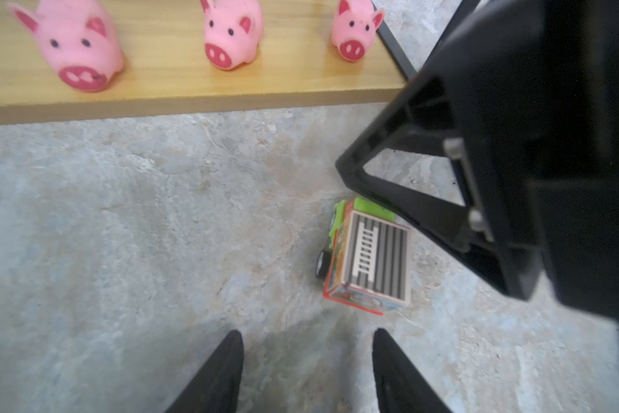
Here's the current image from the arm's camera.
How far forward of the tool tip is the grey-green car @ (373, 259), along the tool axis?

Approximately 9mm.

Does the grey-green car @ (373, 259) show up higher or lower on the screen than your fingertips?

Higher.

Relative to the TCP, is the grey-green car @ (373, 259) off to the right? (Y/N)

Y.

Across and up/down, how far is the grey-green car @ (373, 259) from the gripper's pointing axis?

25mm to the right / 31mm up.

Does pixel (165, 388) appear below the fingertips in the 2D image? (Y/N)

Y.

